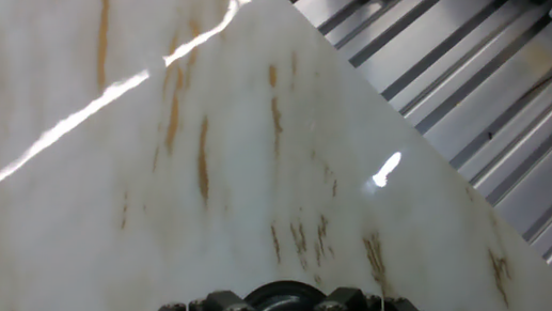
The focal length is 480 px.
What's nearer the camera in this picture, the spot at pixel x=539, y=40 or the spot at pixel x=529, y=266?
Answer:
spot at pixel x=529, y=266
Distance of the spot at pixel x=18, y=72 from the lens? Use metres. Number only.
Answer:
0.393
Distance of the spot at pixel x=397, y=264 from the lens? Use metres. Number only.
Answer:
0.365
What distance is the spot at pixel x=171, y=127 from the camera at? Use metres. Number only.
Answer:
0.387
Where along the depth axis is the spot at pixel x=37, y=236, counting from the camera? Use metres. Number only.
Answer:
0.359
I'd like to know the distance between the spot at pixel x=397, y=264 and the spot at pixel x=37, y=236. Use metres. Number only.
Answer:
0.267
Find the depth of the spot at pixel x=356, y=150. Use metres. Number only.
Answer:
0.389
